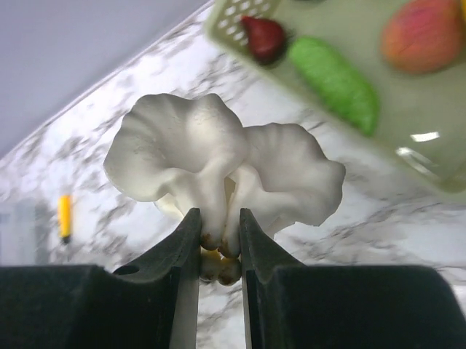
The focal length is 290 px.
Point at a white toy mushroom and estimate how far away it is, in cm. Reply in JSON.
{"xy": [211, 160], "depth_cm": 15.1}
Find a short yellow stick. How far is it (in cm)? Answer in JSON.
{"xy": [65, 217], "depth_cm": 57.6}
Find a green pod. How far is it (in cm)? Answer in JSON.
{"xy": [335, 83], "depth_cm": 28.3}
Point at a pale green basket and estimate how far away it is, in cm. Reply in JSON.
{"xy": [408, 138], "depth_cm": 28.5}
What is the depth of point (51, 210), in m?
0.62
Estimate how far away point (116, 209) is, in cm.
51.2
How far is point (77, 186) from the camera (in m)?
0.57
